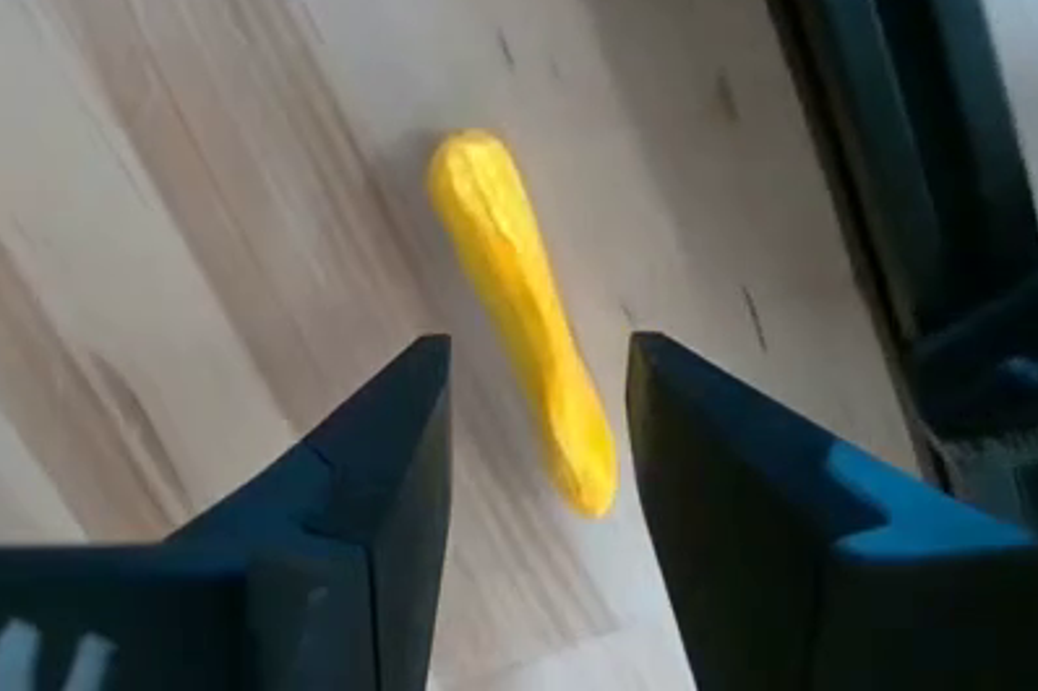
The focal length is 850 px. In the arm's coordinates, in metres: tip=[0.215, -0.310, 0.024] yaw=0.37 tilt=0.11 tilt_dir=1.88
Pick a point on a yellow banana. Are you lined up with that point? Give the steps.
Yellow banana: pixel (507, 275)
Spot straight below the gripper: (534, 303)
Gap right in the picture: about -0.005 m
Gap up in the picture: about 0.005 m
Picture right, in the arm's axes = (cos(yaw), sin(yaw)) = (cos(0.37), sin(0.37)) = (0.932, 0.362)
Picture up, in the arm's axes = (-sin(yaw), cos(yaw)) = (-0.362, 0.932)
Move = gap right * picture right + gap up * picture up = -0.005 * (0.932, 0.362) + 0.005 * (-0.362, 0.932) = (-0.006, 0.003) m
Goal = tip + move = (0.215, -0.310) + (-0.006, 0.003) = (0.209, -0.307) m
Distance to move = sqrt((-0.006)^2 + 0.003^2) = 0.007 m
Lined up (within 0.02 m)? 0.007 < 0.02, so yes
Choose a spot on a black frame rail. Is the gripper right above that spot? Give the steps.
Black frame rail: pixel (846, 92)
Spot straight below the gripper: (534, 303)
Gap right in the picture: about 0.040 m
Gap up in the picture: about 0.035 m
Picture right, in the arm's axes = (cos(yaw), sin(yaw)) = (cos(0.37), sin(0.37)) = (0.932, 0.362)
Picture up, in the arm's axes = (-sin(yaw), cos(yaw)) = (-0.362, 0.932)
Move = gap right * picture right + gap up * picture up = 0.040 * (0.932, 0.362) + 0.035 * (-0.362, 0.932) = (0.025, 0.047) m
Goal = tip + move = (0.215, -0.310) + (0.025, 0.047) = (0.240, -0.263) m
Distance to move = sqrt(0.025^2 + 0.047^2) = 0.053 m
Lined up (within 0.02 m)? 0.053 >= 0.02, so no
